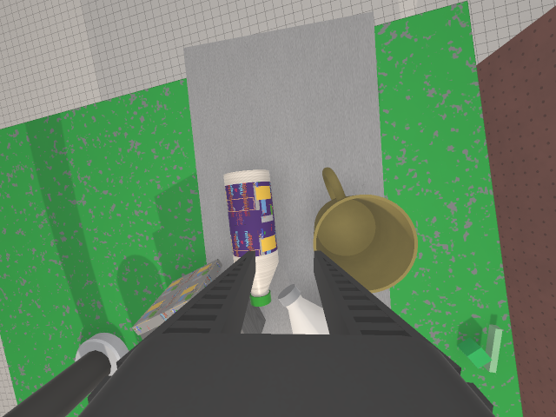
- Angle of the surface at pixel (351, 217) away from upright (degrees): 90
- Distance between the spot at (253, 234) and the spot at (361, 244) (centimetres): 15.9
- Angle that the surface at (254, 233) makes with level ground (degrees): 17
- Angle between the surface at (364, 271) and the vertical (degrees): 2
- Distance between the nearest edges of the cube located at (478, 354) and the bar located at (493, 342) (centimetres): 0.7
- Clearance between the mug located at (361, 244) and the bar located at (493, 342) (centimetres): 19.3
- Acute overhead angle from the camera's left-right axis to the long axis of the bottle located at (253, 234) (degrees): 84
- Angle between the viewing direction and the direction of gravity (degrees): 9
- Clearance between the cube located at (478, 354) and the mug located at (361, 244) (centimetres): 18.4
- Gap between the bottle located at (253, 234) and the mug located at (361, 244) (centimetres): 5.2
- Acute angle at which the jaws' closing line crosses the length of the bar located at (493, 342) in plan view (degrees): 86
